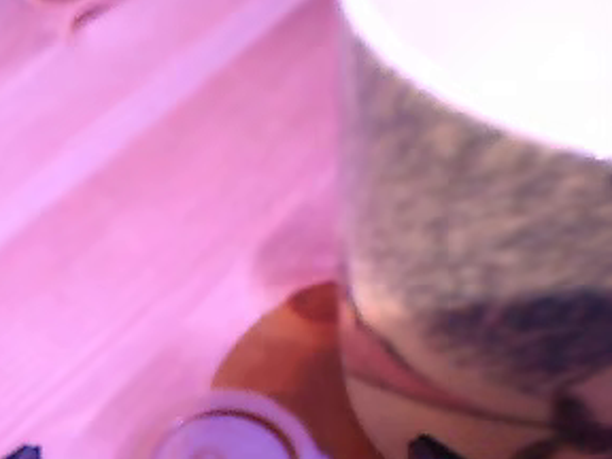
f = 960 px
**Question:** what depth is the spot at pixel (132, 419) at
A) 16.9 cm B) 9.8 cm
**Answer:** A)

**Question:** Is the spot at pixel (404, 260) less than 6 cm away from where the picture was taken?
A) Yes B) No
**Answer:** B)

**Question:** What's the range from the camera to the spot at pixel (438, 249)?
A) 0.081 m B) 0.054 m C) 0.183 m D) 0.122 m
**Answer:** D)

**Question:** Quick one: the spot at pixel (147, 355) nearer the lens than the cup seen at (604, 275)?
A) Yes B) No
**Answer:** B)

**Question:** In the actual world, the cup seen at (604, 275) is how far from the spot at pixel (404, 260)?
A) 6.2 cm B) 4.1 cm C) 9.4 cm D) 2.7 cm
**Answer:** D)

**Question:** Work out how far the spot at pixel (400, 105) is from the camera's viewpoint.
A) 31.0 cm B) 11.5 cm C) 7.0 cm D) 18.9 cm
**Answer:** B)

